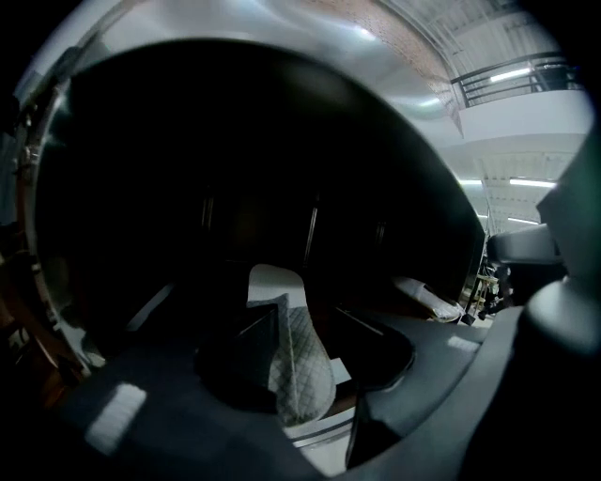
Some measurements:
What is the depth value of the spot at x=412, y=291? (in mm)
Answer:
approximately 319 millimetres
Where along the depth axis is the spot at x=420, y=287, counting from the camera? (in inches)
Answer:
approximately 12.4 inches
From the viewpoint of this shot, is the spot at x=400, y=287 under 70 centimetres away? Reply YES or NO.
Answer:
YES
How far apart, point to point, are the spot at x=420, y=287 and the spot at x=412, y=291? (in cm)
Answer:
approximately 2.6 centimetres
